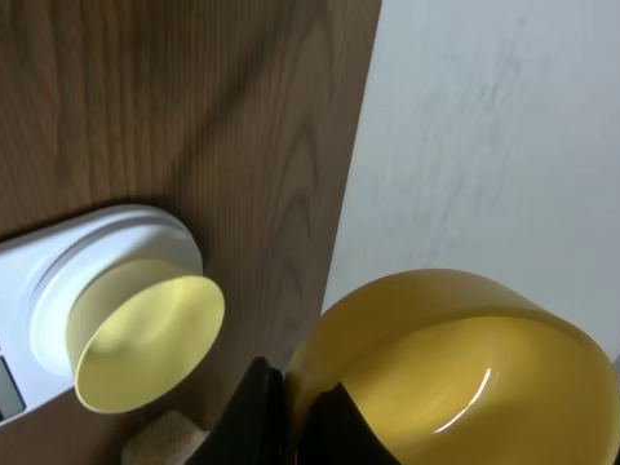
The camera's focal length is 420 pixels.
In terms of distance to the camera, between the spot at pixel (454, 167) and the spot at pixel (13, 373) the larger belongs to the spot at pixel (454, 167).
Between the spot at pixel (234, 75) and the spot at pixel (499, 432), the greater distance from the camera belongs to the spot at pixel (234, 75).
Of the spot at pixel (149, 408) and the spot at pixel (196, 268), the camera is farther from the spot at pixel (149, 408).
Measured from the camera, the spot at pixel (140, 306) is thirty-two centimetres away.
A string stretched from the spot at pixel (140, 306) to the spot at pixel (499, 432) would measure twenty-eight centimetres.
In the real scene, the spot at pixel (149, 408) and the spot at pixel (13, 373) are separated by twenty-two centimetres, point to point.
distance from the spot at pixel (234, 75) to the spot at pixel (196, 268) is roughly sixteen centimetres
